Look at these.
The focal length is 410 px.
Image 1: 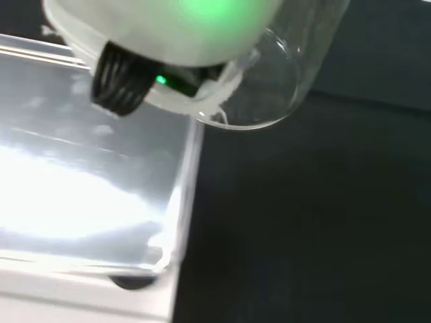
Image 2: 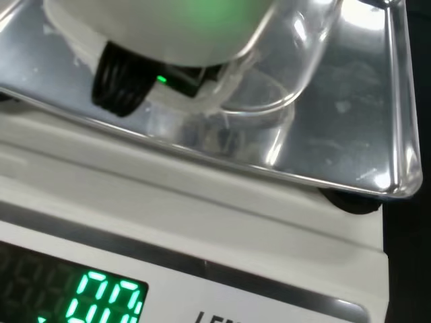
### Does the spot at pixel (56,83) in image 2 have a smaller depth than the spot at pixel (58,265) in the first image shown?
Yes.

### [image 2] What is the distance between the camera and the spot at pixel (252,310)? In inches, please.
5.3 inches.

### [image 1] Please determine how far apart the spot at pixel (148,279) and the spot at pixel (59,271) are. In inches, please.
1.6 inches.

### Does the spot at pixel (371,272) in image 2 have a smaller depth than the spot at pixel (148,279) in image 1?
Yes.

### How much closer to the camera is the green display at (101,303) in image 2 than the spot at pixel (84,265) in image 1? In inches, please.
2.6 inches.

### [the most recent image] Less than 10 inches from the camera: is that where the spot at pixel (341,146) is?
Yes.

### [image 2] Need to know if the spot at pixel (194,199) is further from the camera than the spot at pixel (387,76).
No.

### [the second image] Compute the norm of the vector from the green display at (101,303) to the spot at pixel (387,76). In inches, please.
6.2 inches.

